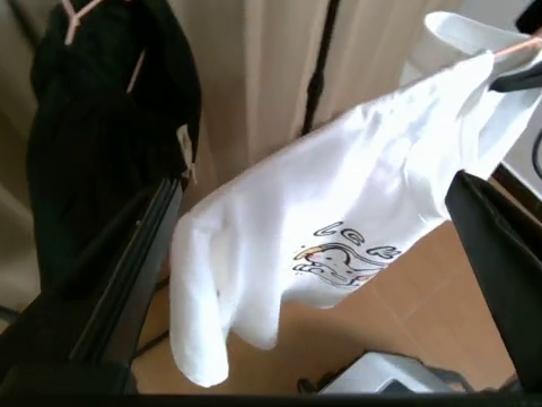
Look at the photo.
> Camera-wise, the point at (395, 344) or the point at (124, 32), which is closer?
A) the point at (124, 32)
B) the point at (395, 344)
A
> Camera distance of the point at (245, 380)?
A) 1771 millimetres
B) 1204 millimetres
B
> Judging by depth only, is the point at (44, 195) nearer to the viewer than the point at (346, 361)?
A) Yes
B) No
A
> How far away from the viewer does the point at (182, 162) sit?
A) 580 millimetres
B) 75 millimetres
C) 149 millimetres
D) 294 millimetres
A
